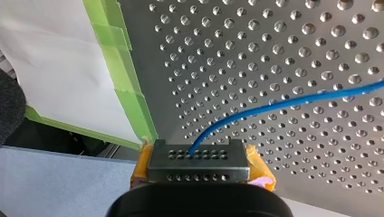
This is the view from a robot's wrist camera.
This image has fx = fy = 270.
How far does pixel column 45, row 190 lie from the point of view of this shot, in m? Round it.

Around 0.57 m.

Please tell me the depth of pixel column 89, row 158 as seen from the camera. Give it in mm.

Around 479 mm.

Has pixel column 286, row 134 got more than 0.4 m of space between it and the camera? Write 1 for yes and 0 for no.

0

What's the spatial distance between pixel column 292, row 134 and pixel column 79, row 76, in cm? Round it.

I get 28 cm.

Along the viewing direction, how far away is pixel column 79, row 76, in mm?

I'd estimate 376 mm.

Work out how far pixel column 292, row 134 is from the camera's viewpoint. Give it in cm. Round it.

I'd say 29 cm.

